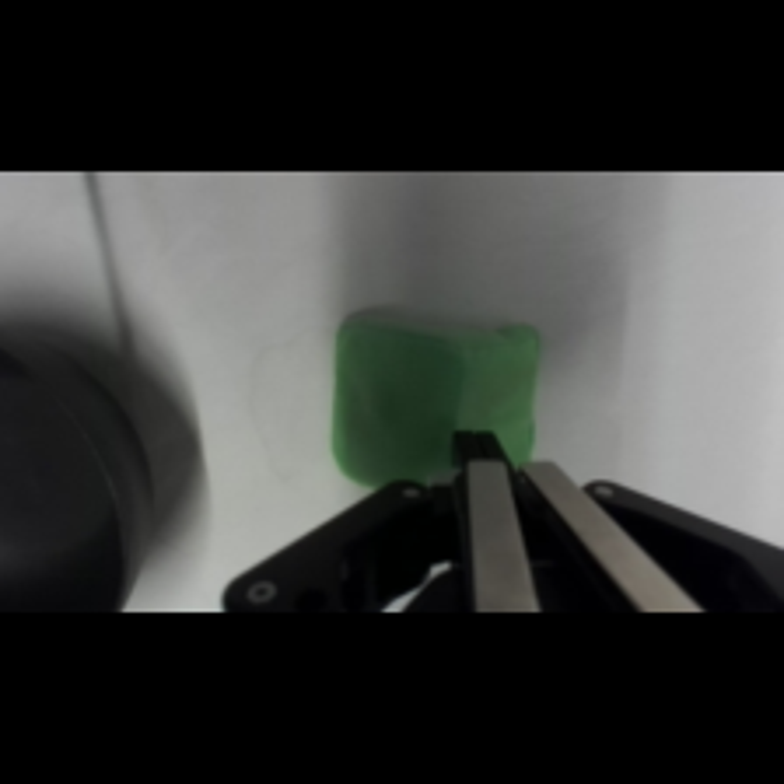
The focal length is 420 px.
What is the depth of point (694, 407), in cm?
21.3
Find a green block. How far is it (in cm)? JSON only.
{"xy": [404, 386], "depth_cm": 18.1}
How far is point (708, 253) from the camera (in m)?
0.199
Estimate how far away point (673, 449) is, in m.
0.217
